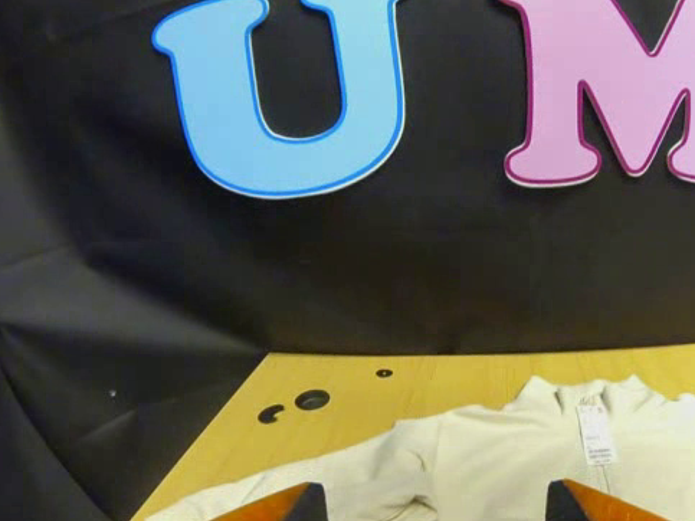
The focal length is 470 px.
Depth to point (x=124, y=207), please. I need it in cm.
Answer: About 67.7 centimeters.
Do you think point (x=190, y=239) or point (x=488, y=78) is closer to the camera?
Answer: Point (x=488, y=78).
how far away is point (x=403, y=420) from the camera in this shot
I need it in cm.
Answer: About 57.8 centimeters.
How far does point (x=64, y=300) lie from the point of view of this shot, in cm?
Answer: About 71.2 centimeters.
